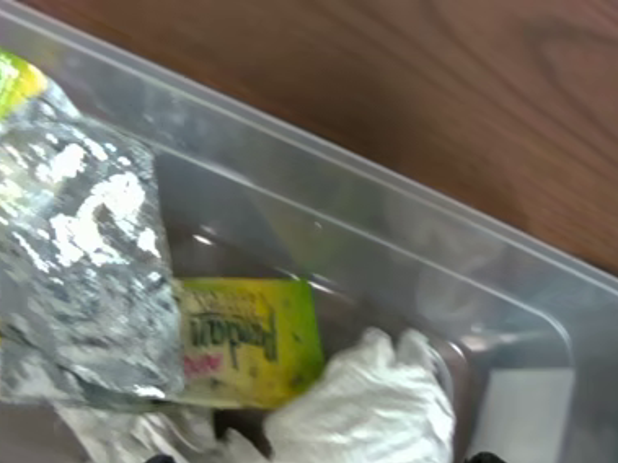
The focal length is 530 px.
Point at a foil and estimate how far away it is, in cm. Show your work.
Location: (59, 255)
Edges: (33, 98), (83, 405)
Span in pixels = sqrt((83 - 33)^2 + (405 - 98)^2) = 311 px
Actual span ≈ 8.8 cm
Distance = focal length * actual span / span in pixels = 530 * 8.8 / 311 = 15.0 cm
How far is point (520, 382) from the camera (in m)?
0.21
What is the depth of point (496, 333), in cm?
21.0
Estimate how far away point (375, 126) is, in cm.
26.2
